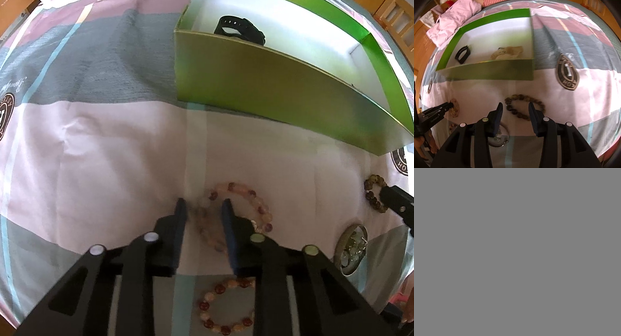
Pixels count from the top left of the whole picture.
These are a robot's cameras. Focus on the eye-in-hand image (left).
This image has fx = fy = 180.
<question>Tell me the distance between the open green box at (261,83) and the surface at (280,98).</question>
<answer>Around 21 mm, point to point.</answer>
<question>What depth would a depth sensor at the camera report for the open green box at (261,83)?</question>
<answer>I'd say 103 mm.</answer>
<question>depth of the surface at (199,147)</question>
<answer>133 mm or so.</answer>
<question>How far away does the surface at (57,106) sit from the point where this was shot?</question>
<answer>Approximately 124 mm.</answer>
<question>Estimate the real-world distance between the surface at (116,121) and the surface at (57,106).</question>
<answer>I get 78 mm.</answer>
